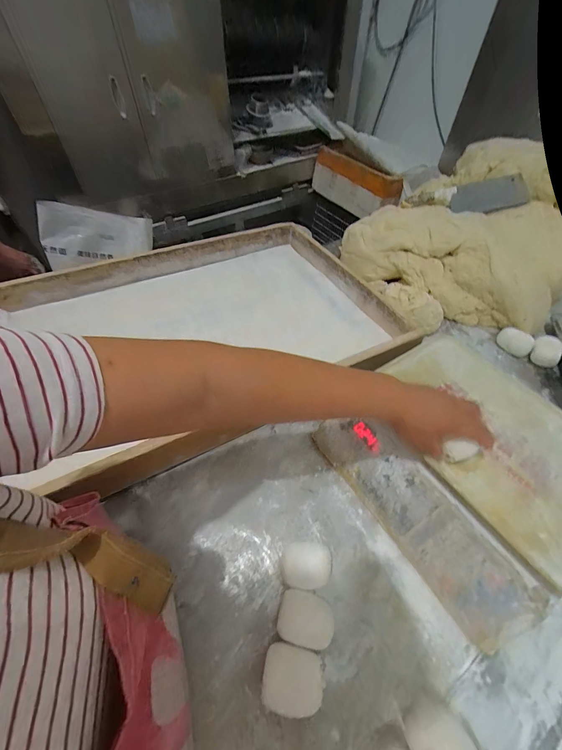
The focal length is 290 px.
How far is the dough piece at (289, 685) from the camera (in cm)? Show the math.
Endpoints: (292, 645), (292, 719)
Actual size ≈ 8.0 cm
Size in the image = 719 - 645 = 74 px
Distance from the camera = focal length · actual size / size in the image = 290 · 8.0 / 74 = 31.4 cm
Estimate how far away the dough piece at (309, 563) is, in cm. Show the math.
Endpoints: (281, 566), (331, 566)
Actual size ≈ 6.5 cm
Size in the image = 331 - 281 = 50 px
Distance from the camera = focal length · actual size / size in the image = 290 · 6.5 / 50 = 37.7 cm
